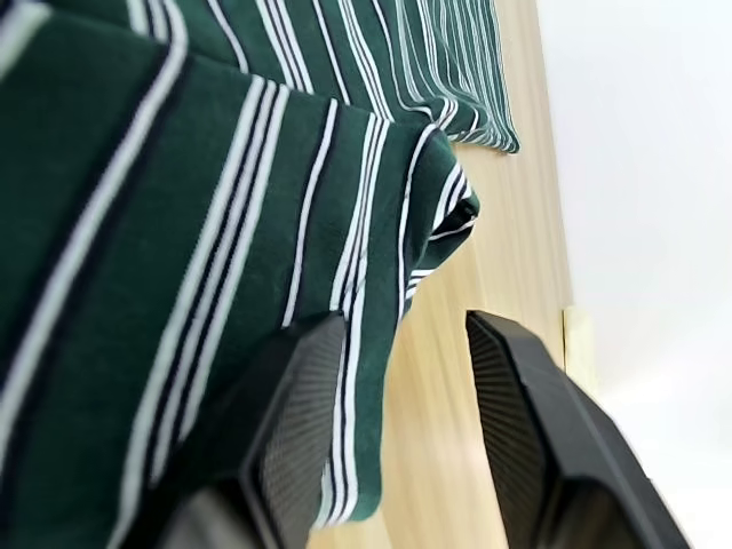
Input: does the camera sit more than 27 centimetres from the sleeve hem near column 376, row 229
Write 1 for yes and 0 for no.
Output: 0
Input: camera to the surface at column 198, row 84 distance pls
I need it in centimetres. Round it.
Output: 8 centimetres.
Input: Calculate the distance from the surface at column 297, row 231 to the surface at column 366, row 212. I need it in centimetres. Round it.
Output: 3 centimetres.
